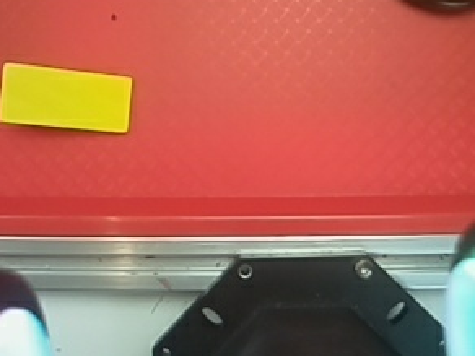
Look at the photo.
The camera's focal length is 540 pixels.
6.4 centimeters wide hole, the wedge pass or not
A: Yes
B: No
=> A: Yes
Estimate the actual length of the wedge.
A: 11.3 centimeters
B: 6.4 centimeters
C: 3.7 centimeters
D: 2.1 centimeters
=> B: 6.4 centimeters
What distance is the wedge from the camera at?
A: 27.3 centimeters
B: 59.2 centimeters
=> A: 27.3 centimeters
